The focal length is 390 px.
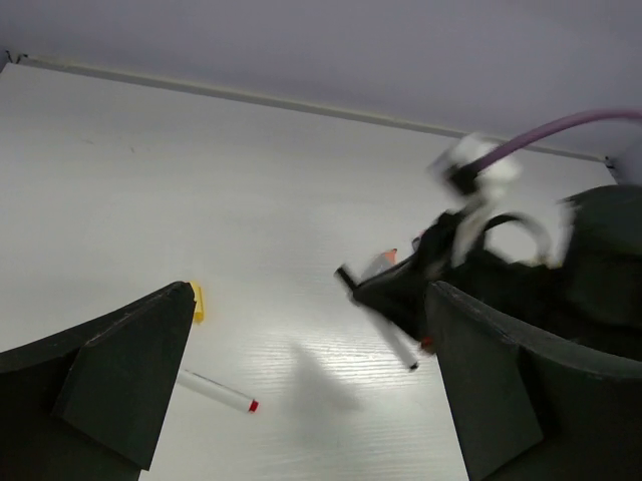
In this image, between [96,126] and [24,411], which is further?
[96,126]

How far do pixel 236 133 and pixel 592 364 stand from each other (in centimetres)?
57.7

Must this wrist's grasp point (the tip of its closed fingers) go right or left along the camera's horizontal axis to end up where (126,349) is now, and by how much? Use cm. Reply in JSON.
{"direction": "left", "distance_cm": 4.5}

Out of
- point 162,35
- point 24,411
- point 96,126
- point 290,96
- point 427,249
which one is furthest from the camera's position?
point 290,96

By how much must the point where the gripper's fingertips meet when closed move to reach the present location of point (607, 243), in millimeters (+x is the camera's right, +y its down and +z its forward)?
(144, -18, 40)

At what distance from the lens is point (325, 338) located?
0.447 m

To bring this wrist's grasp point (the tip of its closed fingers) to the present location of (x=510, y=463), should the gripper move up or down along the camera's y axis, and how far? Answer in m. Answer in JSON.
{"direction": "down", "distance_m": 0.032}

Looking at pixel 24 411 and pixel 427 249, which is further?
pixel 427 249

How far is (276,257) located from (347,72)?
35.7cm

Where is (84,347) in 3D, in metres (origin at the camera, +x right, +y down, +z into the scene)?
(-0.052, 0.022, 0.085)

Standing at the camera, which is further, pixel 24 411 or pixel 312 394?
pixel 312 394

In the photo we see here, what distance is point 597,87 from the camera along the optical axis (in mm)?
717

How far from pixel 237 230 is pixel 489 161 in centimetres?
33.2

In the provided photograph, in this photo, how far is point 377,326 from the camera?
1.551ft

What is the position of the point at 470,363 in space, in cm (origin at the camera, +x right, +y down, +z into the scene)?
(4.0, 3.2, 10.7)

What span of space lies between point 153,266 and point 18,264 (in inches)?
5.09

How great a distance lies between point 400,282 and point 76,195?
391mm

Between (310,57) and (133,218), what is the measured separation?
0.373 m

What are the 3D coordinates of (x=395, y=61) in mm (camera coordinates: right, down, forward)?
(118, -303, 640)

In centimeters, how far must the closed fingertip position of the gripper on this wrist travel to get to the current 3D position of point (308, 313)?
31.5

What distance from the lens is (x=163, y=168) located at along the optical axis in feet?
1.681

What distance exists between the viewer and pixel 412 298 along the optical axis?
0.308 metres

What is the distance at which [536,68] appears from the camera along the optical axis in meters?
0.674

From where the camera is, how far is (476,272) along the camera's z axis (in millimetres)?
263

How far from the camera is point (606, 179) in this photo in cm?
80.5

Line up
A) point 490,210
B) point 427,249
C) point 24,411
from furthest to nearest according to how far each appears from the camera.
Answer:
point 427,249, point 490,210, point 24,411

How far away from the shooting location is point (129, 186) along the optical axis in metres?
0.484
